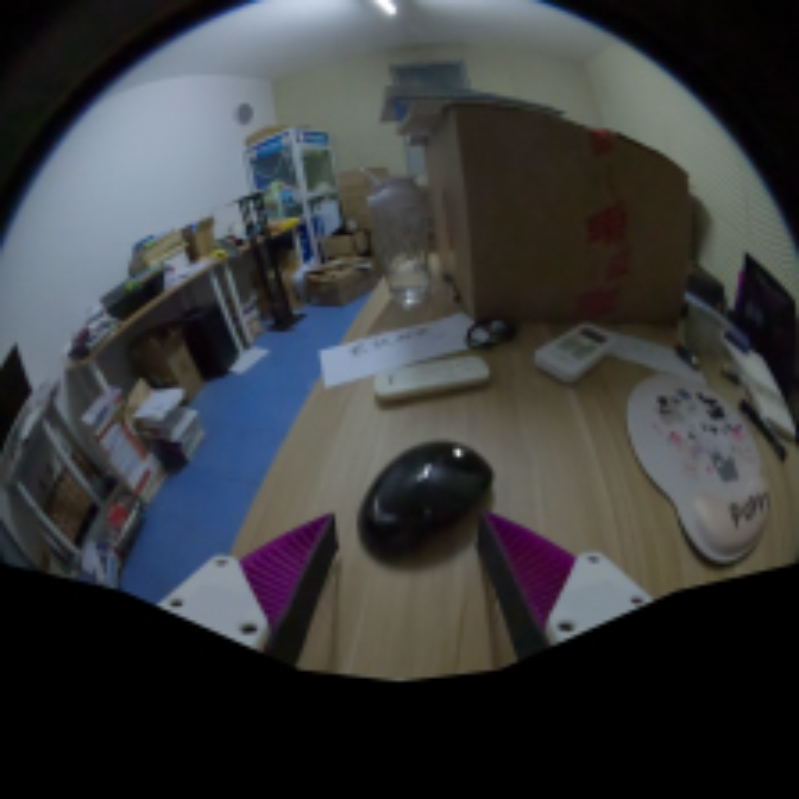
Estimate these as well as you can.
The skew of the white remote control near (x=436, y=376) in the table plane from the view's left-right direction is 7 degrees.
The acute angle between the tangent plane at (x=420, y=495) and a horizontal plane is 19 degrees.
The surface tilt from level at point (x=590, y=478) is 0 degrees.
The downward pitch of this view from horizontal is 39 degrees.
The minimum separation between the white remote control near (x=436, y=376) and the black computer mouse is 9.4 cm.
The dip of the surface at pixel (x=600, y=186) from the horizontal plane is 90 degrees.
